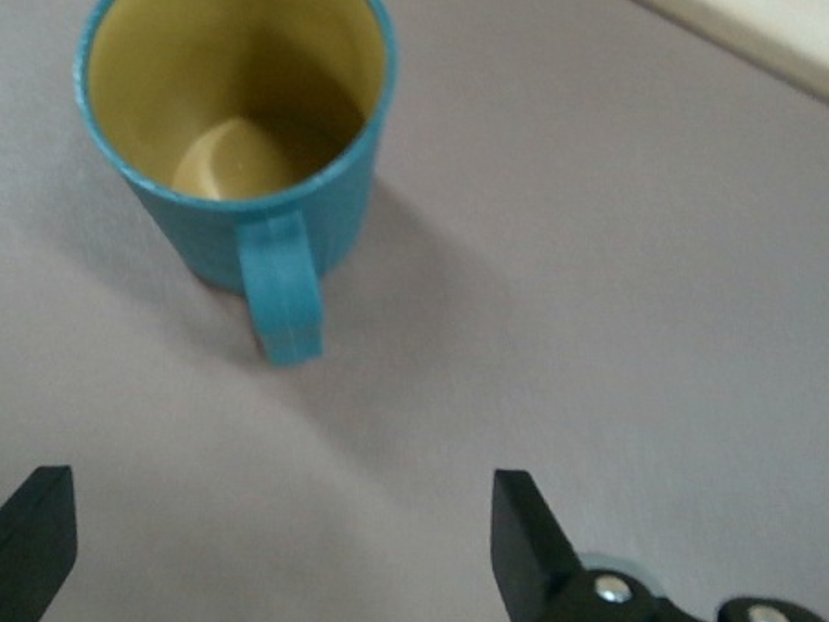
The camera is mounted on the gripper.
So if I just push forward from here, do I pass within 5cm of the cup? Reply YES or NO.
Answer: NO
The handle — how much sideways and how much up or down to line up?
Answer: 0.1cm left, 5.4cm up
